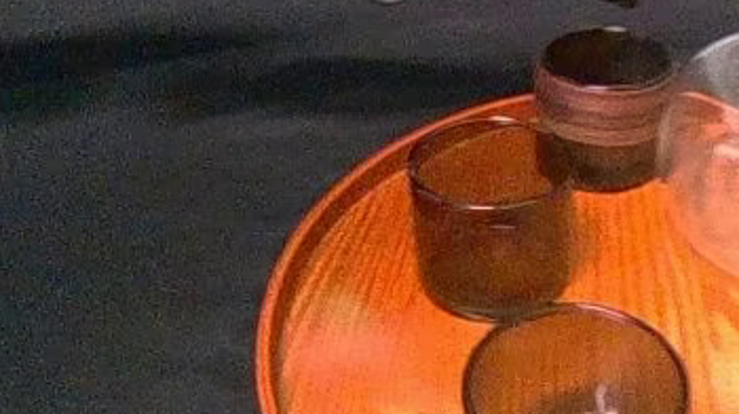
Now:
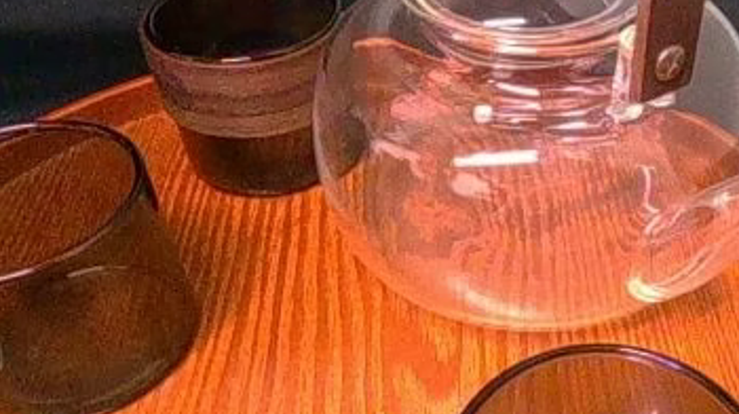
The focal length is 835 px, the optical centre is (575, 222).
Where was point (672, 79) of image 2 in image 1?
out of view
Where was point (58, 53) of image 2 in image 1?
[421, 78]
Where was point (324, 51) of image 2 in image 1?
[666, 88]
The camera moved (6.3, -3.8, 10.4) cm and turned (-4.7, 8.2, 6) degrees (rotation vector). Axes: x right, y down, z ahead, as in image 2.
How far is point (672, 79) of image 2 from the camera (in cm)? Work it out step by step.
Match in image 1: out of view, so can't triangulate
Depth ≈ 20.9 cm
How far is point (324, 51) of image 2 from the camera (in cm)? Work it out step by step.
Match in image 1: (666, 88)
Lens distortion: small
Without the rotation = (666, 88) rotated by (4.7, -8.2, -6) degrees = (528, 15)
Disparity in x = 528 − 324 = 204 px
Pixels from centre = 528 − 575 = -47 px
Depth = (focal length × move right − pixels from centre × move ahead) ÷ disparity = (835 × 6.3 − (-47) × 10.4) ÷ 204 = (5260.5 − (-488.8)) ÷ 204 = 5749.3 ÷ 204 = 28.2 cm
